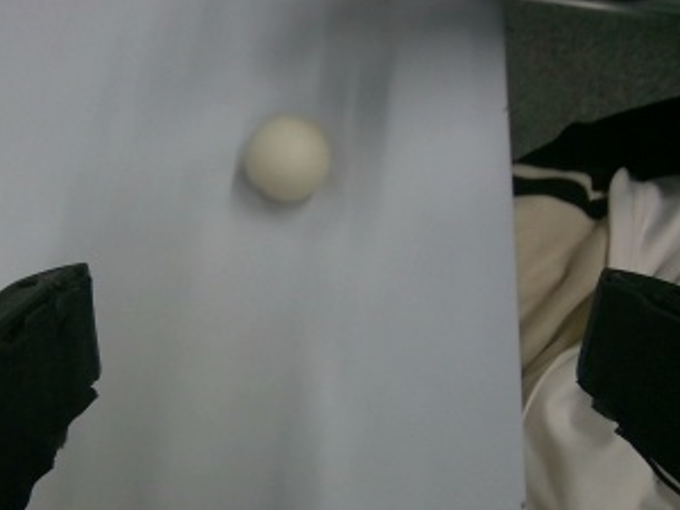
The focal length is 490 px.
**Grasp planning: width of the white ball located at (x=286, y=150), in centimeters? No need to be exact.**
4 cm

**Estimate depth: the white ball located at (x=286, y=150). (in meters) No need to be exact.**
0.22 m

